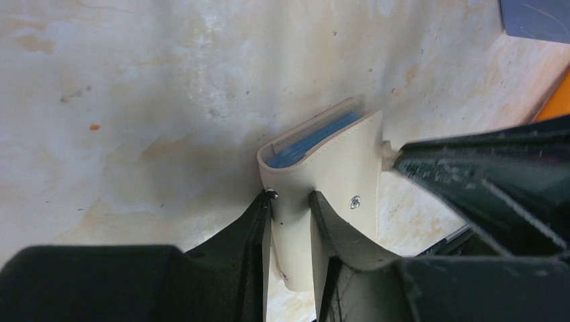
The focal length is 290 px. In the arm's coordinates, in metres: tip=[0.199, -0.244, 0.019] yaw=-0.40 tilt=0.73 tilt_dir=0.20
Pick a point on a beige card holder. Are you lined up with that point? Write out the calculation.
Beige card holder: at (337, 170)
Spot straight below the gripper: (289, 198)
Error right in the picture ≈ 0.024 m
Error up in the picture ≈ 0.012 m
Picture right, in the arm's axes = (cos(yaw), sin(yaw)) = (cos(-0.40), sin(-0.40)) = (0.921, -0.389)
Picture up, in the arm's axes = (-sin(yaw), cos(yaw)) = (0.389, 0.921)
Move = error right · picture right + error up · picture up = 0.024 · (0.921, -0.389) + 0.012 · (0.389, 0.921) = (0.027, 0.002) m
Target = tip + move = (0.199, -0.244) + (0.027, 0.002) = (0.226, -0.242) m
Distance to move = √(0.027² + 0.002²) = 0.027 m
Lined up (within 0.02 m)? 0.027 ≥ 0.02, so no
